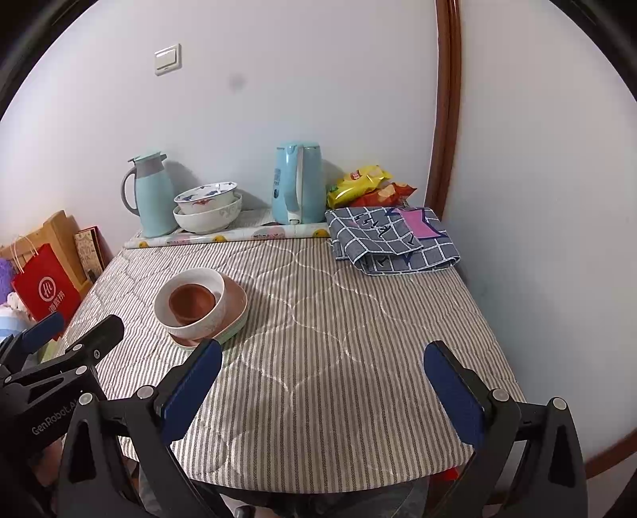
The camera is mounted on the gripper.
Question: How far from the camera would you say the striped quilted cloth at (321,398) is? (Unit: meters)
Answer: 0.282

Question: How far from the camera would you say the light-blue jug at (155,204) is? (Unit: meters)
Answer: 0.540

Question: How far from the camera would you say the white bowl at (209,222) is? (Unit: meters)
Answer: 0.533

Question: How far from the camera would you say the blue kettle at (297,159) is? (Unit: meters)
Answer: 0.474

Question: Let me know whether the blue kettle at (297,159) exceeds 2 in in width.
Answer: yes

